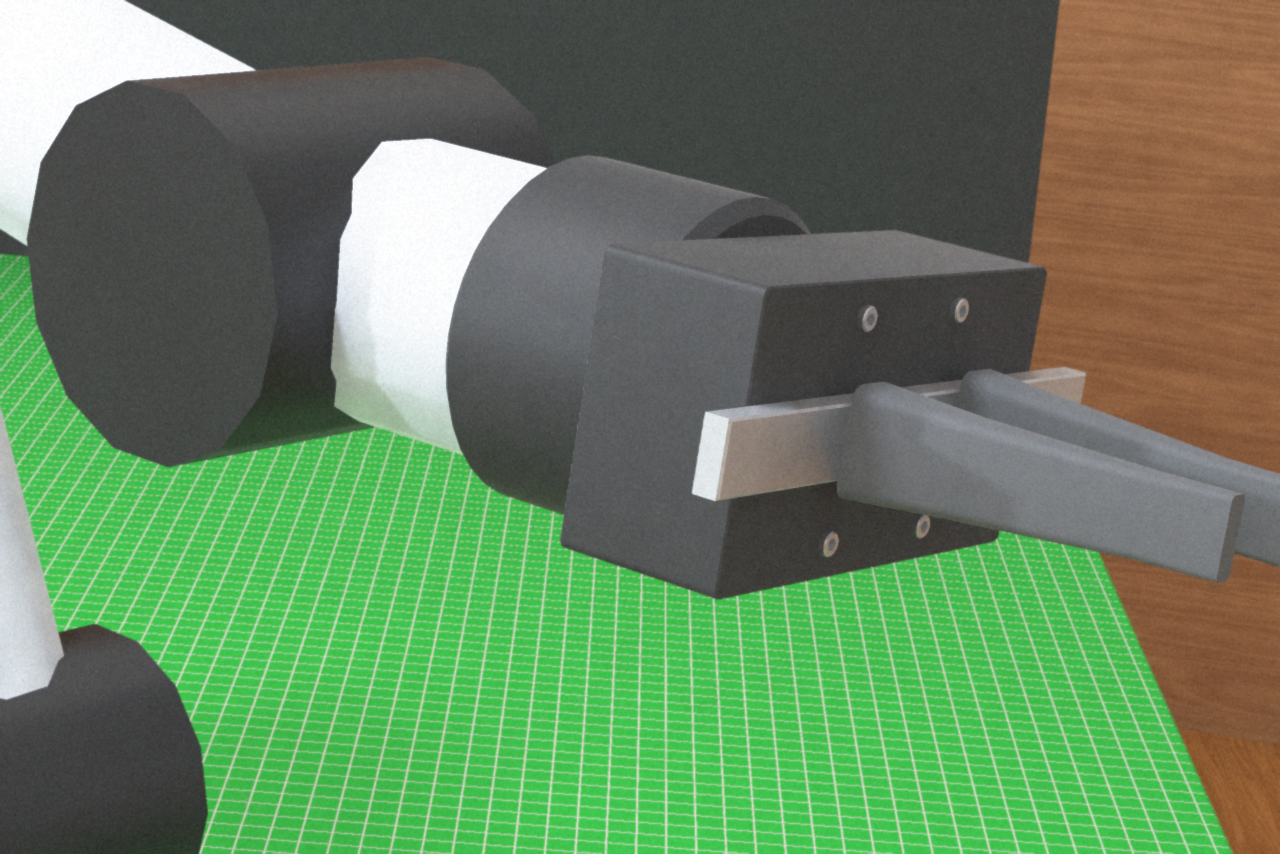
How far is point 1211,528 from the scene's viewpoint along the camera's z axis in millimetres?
556

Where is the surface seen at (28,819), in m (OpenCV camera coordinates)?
(-0.156, 0.100, 0.806)

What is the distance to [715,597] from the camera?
576mm

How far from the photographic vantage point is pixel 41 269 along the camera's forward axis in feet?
2.259

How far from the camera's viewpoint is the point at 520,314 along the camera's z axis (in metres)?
0.618

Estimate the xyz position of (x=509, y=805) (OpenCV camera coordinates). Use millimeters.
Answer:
(-50, 145, 1215)

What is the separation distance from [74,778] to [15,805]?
20 mm

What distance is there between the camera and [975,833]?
4.026 feet

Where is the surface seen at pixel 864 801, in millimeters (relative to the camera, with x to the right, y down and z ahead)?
(89, 148, 1250)

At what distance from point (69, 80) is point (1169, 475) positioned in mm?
284

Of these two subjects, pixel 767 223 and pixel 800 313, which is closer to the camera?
pixel 800 313

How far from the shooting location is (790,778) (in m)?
1.267

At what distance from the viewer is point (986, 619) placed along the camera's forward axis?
148.6 cm

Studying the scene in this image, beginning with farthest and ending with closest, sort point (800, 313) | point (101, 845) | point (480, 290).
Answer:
1. point (101, 845)
2. point (480, 290)
3. point (800, 313)

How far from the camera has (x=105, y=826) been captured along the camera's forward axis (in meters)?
0.824

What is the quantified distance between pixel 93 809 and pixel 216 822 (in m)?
0.357

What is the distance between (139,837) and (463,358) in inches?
10.21

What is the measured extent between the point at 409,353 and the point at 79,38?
137mm

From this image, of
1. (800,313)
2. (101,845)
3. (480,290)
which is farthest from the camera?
(101,845)

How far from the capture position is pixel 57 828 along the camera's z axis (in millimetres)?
813

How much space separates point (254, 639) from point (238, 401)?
2.409 ft
